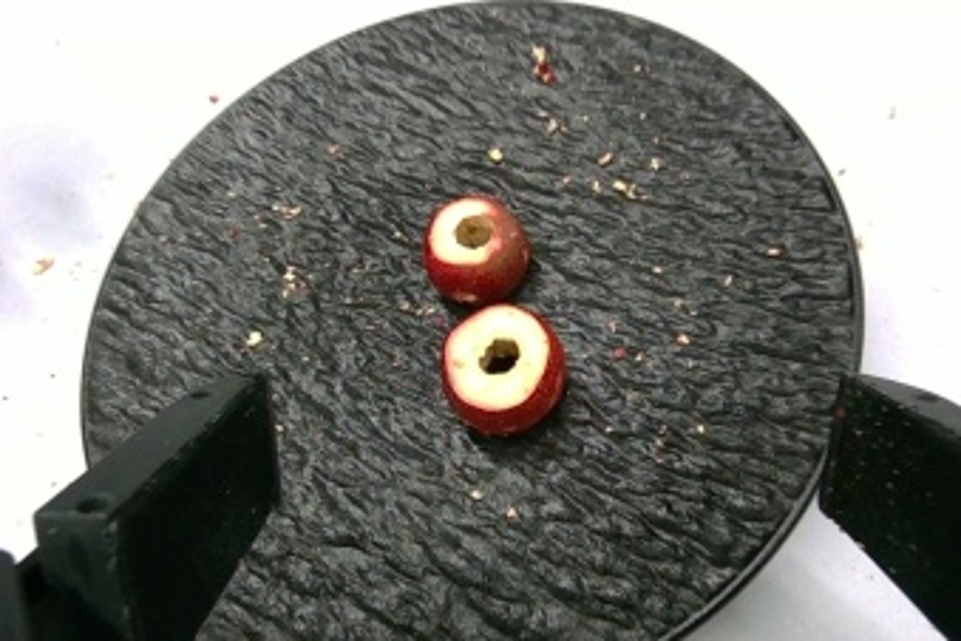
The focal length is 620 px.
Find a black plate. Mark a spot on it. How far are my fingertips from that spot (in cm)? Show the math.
Where the fingertips would meet: pixel (540, 386), depth: about 11.2 cm
Black plate: pixel (466, 557), depth: about 14.2 cm
Ahead = object depth - fingertip depth = 14.2 - 11.2 = 3.0 cm
Right of the fingertips: about -1.5 cm
Down from the fingertips: about 4.2 cm
Total distance = sqrt(ahead^2 + right^2 + down^2) = sqrt(3.0^2 + (-1.5)^2 + 4.2^2) = 5.4 cm
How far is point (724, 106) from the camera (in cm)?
17.4
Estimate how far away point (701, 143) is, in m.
0.174
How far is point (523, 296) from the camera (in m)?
0.174
